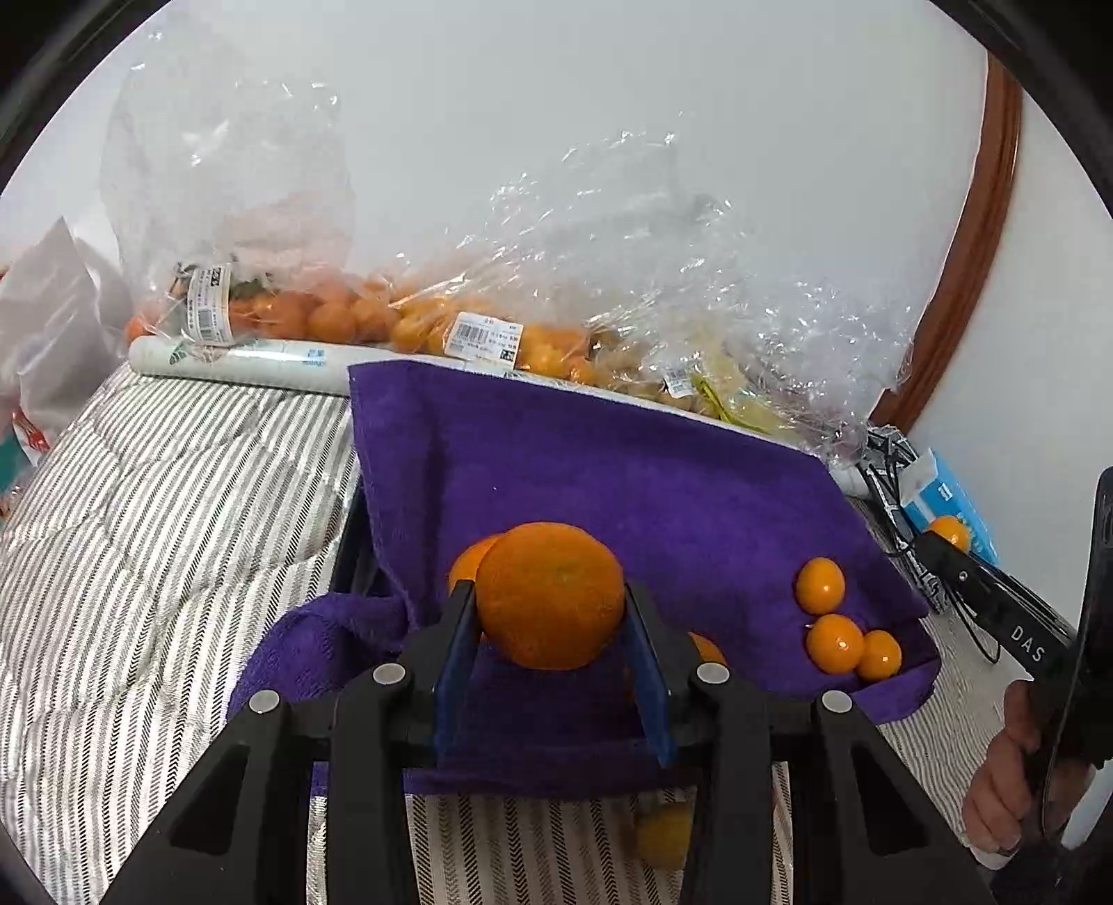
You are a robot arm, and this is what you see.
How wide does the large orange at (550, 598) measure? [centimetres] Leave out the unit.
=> 3.8
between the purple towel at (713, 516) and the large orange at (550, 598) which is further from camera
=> purple towel
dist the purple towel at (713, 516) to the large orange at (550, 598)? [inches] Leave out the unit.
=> 7.6
